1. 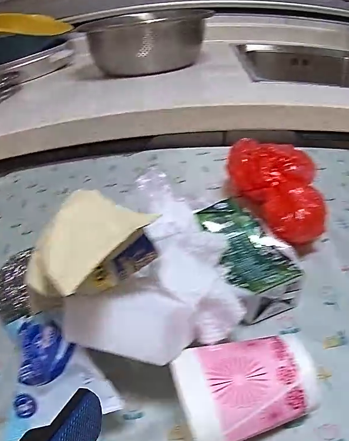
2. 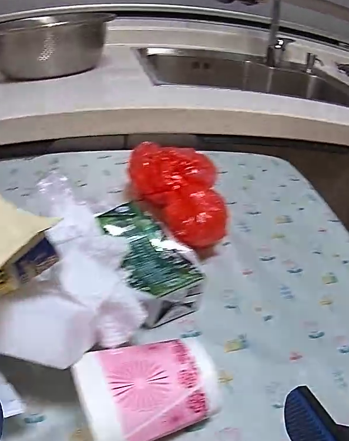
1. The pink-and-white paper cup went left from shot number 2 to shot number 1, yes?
No
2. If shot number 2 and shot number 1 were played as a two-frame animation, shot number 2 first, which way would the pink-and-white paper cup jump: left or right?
Right
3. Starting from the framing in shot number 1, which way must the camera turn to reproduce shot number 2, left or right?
Right
